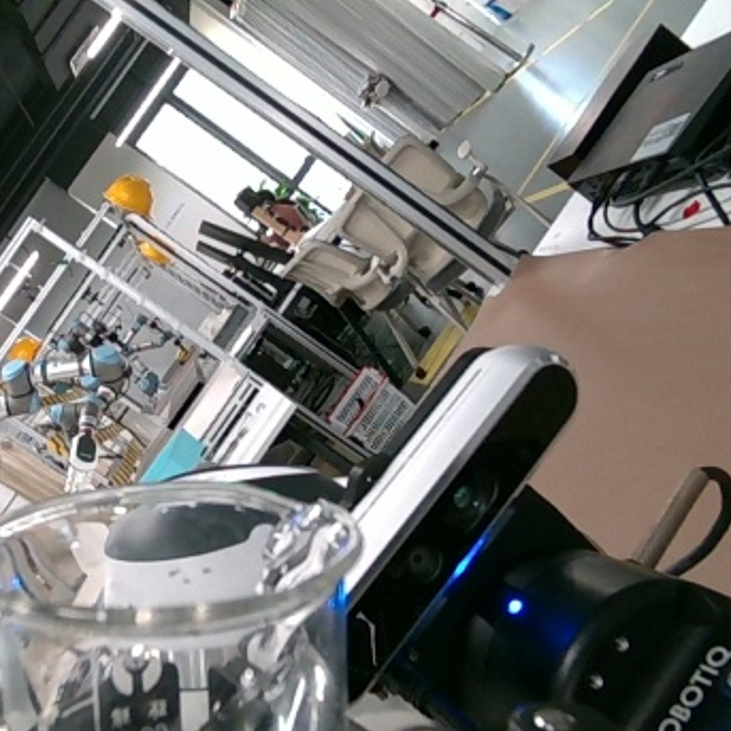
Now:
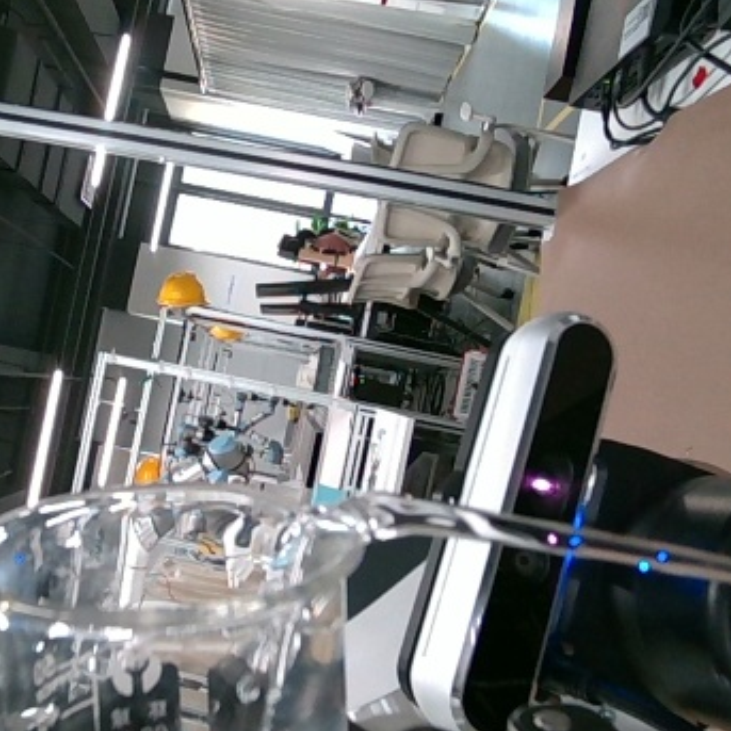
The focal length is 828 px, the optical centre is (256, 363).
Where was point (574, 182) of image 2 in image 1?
[539, 254]
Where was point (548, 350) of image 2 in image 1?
[521, 378]
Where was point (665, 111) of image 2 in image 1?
[650, 227]
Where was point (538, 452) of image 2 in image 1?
[472, 467]
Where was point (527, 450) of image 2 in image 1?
[463, 462]
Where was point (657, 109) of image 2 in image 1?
[643, 221]
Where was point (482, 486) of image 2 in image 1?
[406, 478]
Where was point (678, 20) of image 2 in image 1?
[698, 151]
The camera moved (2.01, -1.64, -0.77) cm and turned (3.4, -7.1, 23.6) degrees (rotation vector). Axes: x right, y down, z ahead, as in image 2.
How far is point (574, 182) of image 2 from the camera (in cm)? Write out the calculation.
Same point in image 1: (539, 254)
Lens distortion: small
Corrected for the turn = (539, 254) rotated by (-3.4, 7.1, -23.6) degrees = (591, 169)
Disparity in x = 591 − 574 = 17 px
Pixels from centre = 591 − 256 = 335 px
Depth = (focal length × move right − pixels from centre × move ahead) / disparity = (828 × 2.01 − 335 × (-0.77)) / 17 = (1664.28 − (-257.95)) / 17 = 1922.23 / 17 = 113.1 cm
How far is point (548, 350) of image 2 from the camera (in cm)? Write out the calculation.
Same point in image 1: (521, 378)
Lens distortion: small
Corrected for the turn = (521, 378) rotated by (-3.4, 7.1, -23.6) degrees = (629, 294)
Disparity in x = 629 − 548 = 81 px
Pixels from centre = 629 − 256 = 373 px
Depth = (focal length × move right − pixels from centre × move ahead) / disparity = (828 × 2.01 − 373 × (-0.77)) / 81 = (1664.28 − (-287.21)) / 81 = 1951.49 / 81 = 24.1 cm
